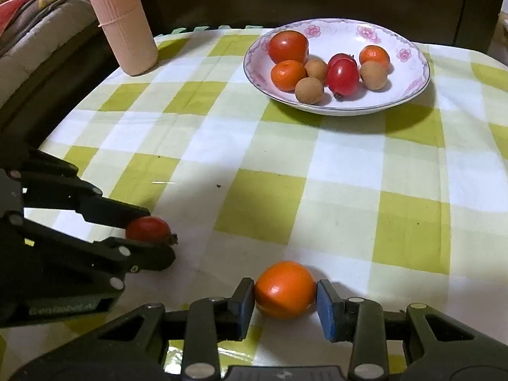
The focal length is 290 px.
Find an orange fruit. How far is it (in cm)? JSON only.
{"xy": [286, 286], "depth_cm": 13.3}
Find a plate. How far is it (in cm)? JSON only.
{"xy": [329, 37], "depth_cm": 29.1}
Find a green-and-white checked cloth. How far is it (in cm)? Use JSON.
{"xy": [441, 200], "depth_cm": 19.4}
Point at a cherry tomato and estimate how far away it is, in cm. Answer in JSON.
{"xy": [286, 46], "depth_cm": 24.4}
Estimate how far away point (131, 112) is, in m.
0.280
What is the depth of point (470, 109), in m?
0.233
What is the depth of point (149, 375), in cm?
5.1
